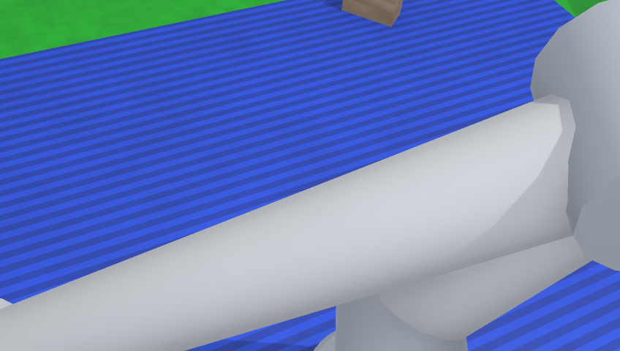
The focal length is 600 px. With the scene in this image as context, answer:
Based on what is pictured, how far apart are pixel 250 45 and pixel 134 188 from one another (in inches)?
9.11

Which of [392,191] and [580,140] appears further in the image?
[392,191]

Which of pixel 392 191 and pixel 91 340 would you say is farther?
pixel 91 340

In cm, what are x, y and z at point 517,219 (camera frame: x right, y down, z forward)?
(7.4, 1.6, 21.6)

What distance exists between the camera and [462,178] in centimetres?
22.1

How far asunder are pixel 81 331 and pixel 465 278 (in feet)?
0.607

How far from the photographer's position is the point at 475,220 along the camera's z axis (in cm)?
22.1

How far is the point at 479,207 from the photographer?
219 mm

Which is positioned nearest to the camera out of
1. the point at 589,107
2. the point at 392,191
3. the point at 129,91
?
the point at 589,107

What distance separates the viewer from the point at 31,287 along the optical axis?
469 mm

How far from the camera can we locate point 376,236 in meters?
0.234

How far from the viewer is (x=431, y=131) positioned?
0.616 meters

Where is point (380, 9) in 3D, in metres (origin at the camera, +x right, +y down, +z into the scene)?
(0.084, -0.197, 0.717)

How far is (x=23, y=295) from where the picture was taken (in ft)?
1.523

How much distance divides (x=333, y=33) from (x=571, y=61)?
0.513 metres

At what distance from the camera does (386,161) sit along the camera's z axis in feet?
0.814

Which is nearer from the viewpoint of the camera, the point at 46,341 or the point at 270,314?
the point at 270,314

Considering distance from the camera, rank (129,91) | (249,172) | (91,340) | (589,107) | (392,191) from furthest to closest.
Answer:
(129,91) > (249,172) > (91,340) > (392,191) > (589,107)

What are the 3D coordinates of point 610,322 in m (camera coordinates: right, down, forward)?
(0.244, 0.119, 0.489)

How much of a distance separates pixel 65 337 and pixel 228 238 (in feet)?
0.344

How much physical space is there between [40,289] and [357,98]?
0.354 m

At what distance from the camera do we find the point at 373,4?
71.6cm

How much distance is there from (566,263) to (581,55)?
0.265 ft
